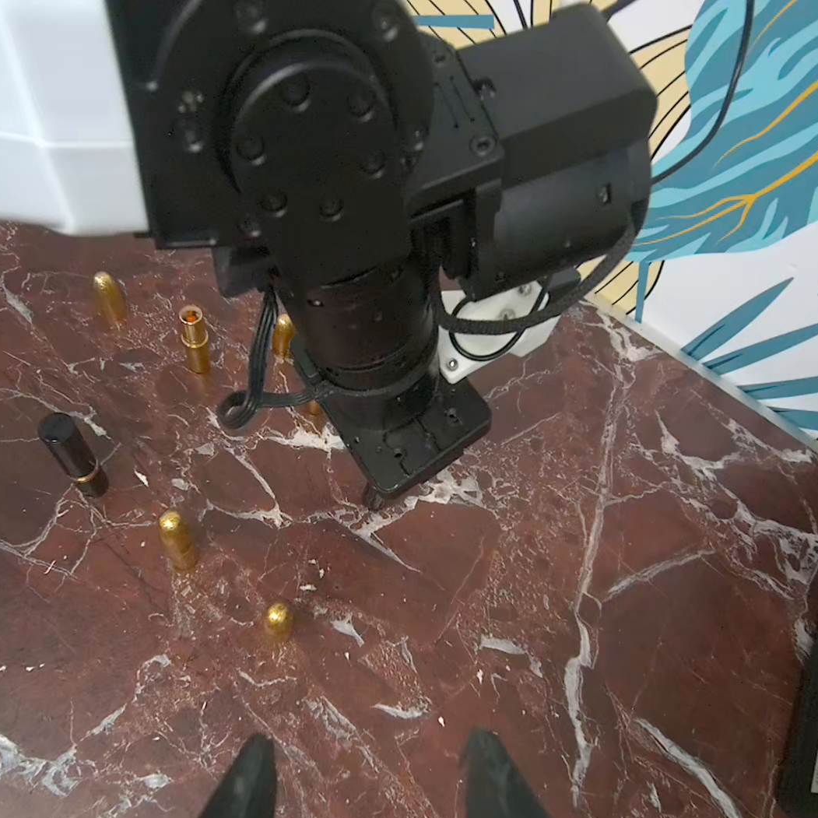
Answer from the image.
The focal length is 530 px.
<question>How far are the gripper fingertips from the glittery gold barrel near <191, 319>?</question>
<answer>Roughly 0.355 m.</answer>
